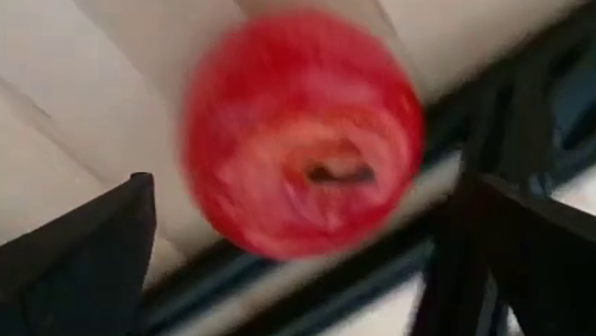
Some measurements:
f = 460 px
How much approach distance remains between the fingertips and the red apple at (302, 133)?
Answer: 0.026 m along the approach axis.
